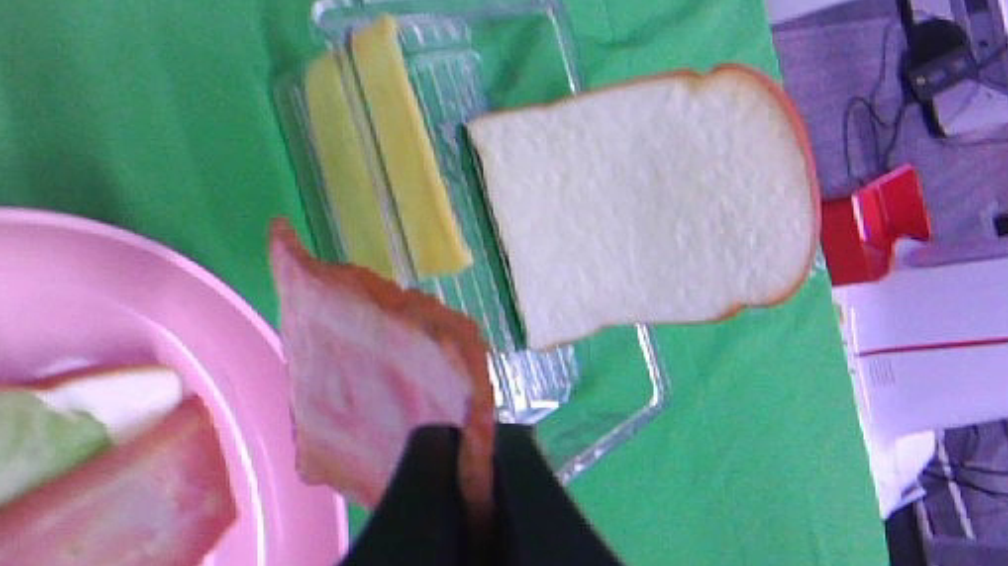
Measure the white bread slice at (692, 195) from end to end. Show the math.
Actual span ≈ 13.3 cm
Opposite edges: (500, 240), (812, 168)
Apparent span = sqrt((812 - 500)^2 + (240 - 168)^2) = 320 px
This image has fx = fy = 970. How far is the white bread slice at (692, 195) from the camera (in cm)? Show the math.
Depth = focal length * actual span / apparent span = 970 * 13.3 / 320 = 40.3 cm
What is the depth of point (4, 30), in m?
0.296
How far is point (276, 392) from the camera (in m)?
0.308
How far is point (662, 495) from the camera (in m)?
0.501
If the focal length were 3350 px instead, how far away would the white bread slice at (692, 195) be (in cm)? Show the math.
Depth = focal length * actual span / apparent span = 3350 * 13.3 / 320 = 139.2 cm
